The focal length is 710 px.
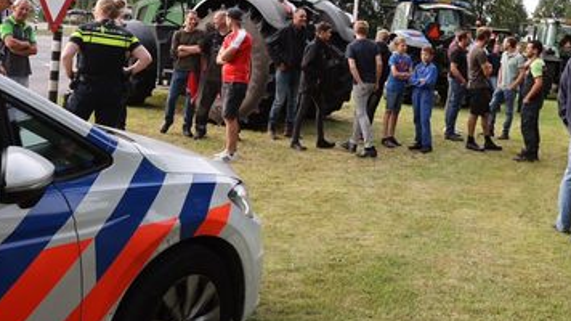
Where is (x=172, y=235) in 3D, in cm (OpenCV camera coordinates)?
(-46, 30, 293)

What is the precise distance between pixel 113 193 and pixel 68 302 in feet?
1.40

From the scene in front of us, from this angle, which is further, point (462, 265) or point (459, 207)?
point (459, 207)

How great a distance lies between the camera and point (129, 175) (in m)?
2.84

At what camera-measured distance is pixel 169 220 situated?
9.60 feet

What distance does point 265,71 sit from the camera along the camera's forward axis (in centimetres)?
999

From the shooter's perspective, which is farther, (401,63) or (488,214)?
(401,63)

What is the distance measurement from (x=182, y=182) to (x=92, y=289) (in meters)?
0.63

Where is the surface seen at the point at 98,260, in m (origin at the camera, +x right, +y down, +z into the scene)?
(-0.69, 0.37, 2.65)

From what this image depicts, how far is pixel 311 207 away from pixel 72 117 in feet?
13.7

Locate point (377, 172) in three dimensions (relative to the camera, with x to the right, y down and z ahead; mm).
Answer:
(1142, 140, 8754)

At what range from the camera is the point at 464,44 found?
11290mm

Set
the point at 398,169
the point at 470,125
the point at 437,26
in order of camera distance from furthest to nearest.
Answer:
the point at 437,26 > the point at 470,125 > the point at 398,169

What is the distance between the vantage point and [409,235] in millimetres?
6125

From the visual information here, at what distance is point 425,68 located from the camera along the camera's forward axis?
10.5 m

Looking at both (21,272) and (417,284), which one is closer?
(21,272)

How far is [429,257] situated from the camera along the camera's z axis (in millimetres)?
5548

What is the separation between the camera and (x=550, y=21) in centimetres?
2380

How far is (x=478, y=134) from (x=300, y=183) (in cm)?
643

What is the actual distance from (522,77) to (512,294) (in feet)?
24.6

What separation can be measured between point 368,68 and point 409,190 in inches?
93.3

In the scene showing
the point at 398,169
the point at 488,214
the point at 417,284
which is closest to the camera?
the point at 417,284

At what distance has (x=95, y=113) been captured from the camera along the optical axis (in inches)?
268
